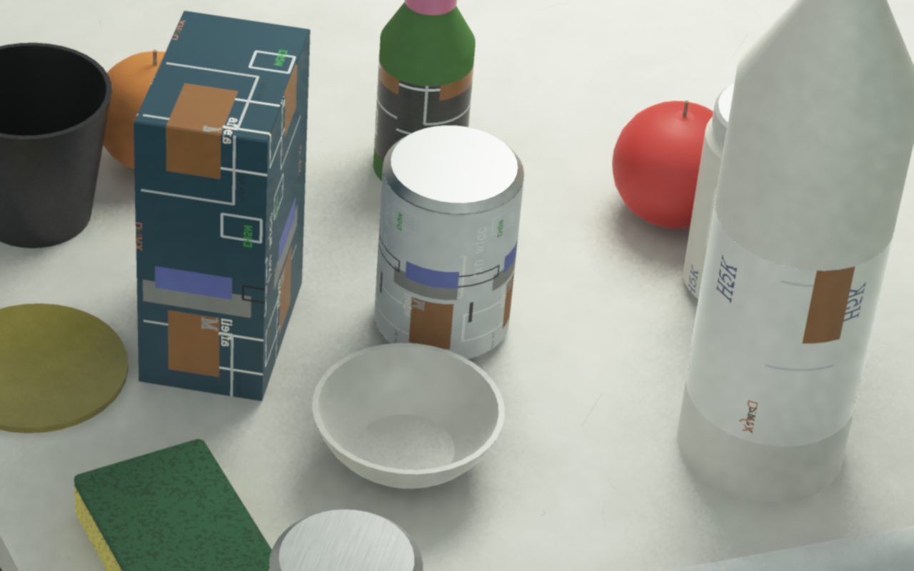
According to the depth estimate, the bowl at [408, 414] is 1.34 m from the camera.
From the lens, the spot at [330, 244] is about 1.45 m away.
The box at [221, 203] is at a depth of 1.27 m.
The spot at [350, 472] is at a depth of 1.31 m.
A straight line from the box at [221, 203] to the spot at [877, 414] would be 0.37 m long.
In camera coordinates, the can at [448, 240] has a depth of 1.32 m.
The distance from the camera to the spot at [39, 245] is 1.43 m.
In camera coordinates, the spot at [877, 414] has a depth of 1.37 m.
